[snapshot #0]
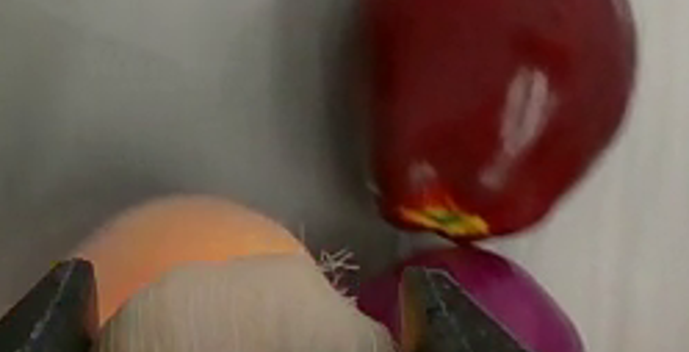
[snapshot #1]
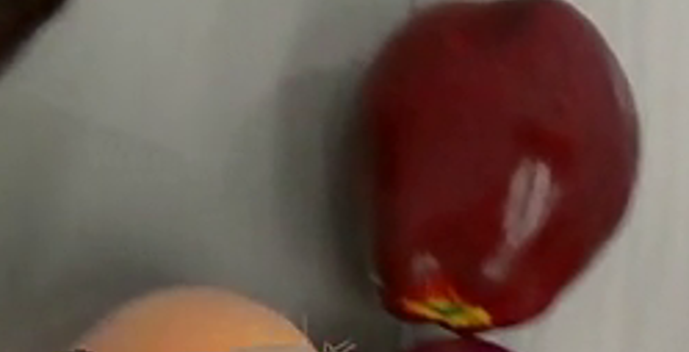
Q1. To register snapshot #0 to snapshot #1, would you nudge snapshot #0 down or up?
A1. Down

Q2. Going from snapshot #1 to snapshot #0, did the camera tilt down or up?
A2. Down

